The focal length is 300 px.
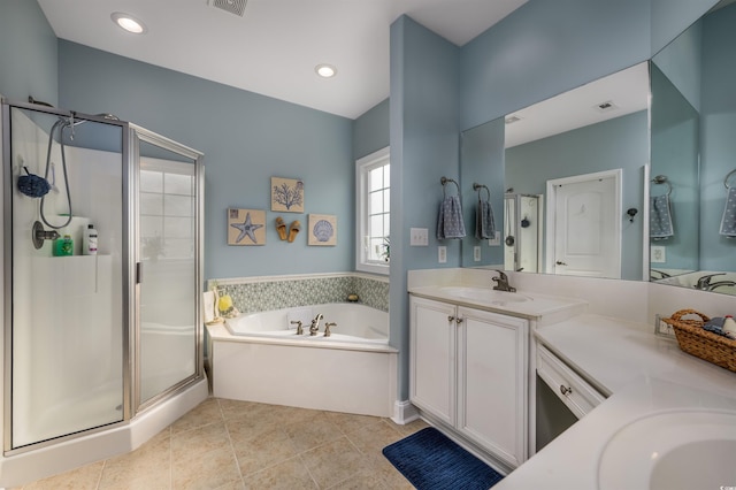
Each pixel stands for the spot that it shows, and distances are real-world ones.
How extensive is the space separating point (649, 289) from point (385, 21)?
2.18m

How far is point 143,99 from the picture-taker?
2469 millimetres

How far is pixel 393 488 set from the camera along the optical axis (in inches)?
57.1

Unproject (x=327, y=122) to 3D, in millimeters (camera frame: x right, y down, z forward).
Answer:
(-452, -1355, 3311)

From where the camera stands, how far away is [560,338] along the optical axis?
1.20 meters

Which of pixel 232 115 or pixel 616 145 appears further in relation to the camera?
pixel 232 115

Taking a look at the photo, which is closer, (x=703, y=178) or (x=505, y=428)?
(x=703, y=178)

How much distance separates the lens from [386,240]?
10.2 ft

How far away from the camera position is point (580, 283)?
1650 mm

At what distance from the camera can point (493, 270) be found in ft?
6.83

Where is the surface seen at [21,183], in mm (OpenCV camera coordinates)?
(-1789, -317, 1544)

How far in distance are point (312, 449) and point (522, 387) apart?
122cm

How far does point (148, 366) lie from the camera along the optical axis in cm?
201

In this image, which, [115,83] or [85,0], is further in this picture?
[115,83]

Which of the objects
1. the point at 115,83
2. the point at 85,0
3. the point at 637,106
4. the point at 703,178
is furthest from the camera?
the point at 115,83

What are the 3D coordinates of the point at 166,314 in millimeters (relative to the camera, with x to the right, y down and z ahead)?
(-1490, 514, 2209)

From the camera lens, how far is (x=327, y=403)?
84.2 inches

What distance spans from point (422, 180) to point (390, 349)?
1178mm

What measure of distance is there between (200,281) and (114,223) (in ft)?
2.42

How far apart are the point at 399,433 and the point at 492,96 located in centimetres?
232

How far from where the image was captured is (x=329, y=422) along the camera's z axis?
200 centimetres

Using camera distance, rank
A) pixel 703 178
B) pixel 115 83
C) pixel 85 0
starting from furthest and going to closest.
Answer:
pixel 115 83
pixel 85 0
pixel 703 178

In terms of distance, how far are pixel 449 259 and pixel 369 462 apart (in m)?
1.36
